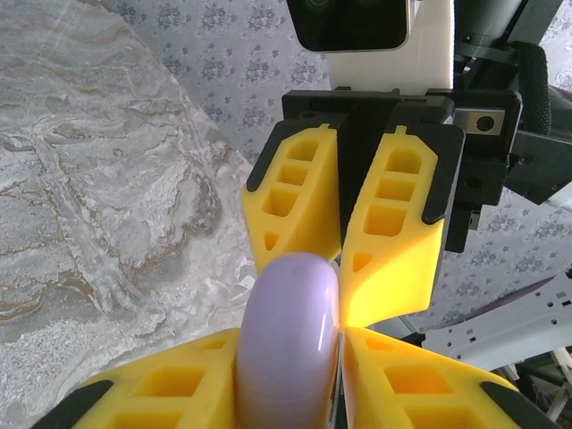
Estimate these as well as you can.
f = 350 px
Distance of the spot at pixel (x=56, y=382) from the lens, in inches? approx. 10.3 inches
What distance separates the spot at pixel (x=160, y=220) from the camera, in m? approx. 0.419 metres
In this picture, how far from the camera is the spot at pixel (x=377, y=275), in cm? approx. 9.4 centimetres
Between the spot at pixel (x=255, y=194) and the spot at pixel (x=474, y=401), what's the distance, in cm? approx. 8.4 centimetres
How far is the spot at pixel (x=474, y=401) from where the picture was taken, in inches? approx. 2.3 inches
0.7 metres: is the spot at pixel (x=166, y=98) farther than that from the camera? no
